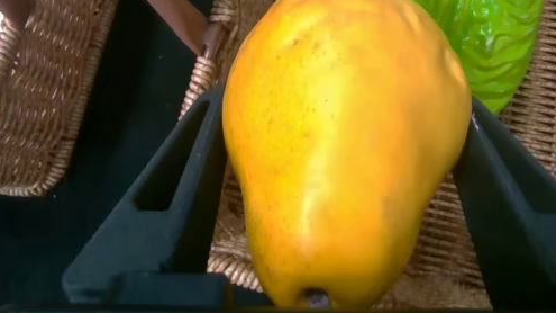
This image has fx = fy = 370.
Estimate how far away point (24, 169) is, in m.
0.200
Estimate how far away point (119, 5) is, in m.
0.244
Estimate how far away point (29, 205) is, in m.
0.224
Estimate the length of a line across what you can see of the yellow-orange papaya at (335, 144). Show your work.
Actual size ≈ 5.8 cm
Edges: (225, 144), (463, 144)
Apparent size = 463 - 225 = 238 px
